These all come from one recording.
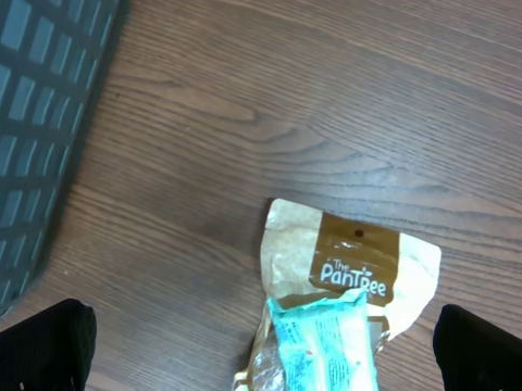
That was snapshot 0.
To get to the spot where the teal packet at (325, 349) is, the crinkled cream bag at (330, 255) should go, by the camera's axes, 6 millimetres to the left, 69 millimetres down and 16 millimetres back.
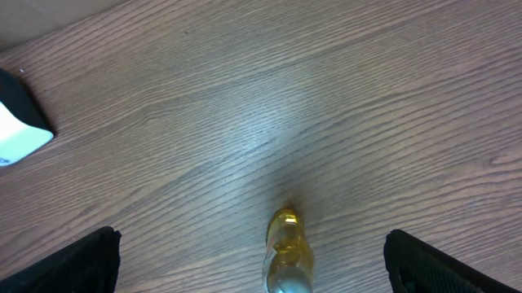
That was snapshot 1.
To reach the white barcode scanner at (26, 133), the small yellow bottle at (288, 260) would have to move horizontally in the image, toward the left.
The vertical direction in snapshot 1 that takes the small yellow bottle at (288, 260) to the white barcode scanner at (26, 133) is up.
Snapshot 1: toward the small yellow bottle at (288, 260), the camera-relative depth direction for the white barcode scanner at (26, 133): closer
